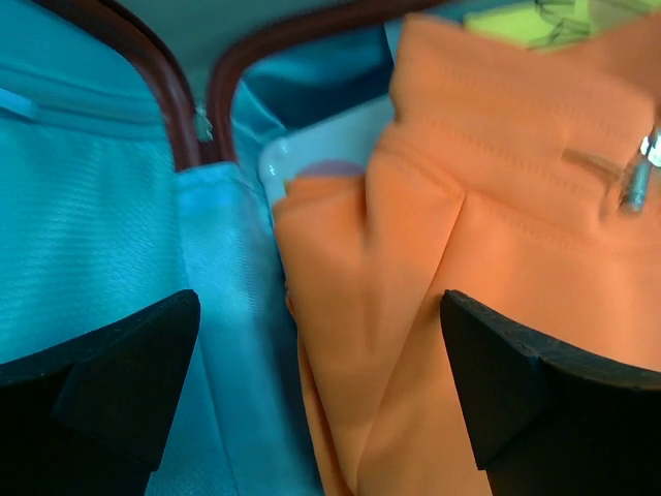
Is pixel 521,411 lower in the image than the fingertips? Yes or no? Yes.
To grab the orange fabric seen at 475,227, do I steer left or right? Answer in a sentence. It's right for the orange fabric seen at 475,227.
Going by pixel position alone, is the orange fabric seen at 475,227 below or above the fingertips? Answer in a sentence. The orange fabric seen at 475,227 appears above the fingertips in the frame.
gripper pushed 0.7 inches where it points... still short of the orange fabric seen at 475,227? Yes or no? Yes
